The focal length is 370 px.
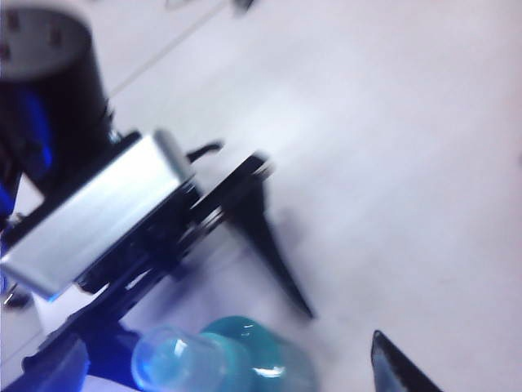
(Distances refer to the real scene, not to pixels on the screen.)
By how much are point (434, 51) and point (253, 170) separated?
18.0 centimetres

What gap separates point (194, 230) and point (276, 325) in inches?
3.11

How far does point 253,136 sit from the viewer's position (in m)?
0.30

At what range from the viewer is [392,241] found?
23.1 cm

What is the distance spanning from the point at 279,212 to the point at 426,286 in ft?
0.34

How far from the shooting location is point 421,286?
21.5cm

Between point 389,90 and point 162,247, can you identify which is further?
point 389,90

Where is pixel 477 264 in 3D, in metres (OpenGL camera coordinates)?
(0.119, -0.039, -0.211)

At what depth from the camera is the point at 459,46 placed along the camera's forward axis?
0.28 meters

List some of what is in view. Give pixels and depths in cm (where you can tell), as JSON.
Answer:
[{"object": "sprayer", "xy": [265, 359], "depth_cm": 15.4}, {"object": "lid", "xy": [168, 359]}]

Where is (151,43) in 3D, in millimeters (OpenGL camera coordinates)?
(-125, 166, -410)

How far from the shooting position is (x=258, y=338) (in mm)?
159

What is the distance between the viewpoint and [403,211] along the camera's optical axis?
0.778 ft

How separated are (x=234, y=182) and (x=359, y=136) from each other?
113mm

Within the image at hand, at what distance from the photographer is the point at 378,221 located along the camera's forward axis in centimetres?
24.0

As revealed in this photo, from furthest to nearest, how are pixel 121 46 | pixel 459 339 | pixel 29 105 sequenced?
pixel 121 46, pixel 459 339, pixel 29 105

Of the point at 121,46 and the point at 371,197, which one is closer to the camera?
the point at 371,197

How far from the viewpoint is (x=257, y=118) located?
31.2cm
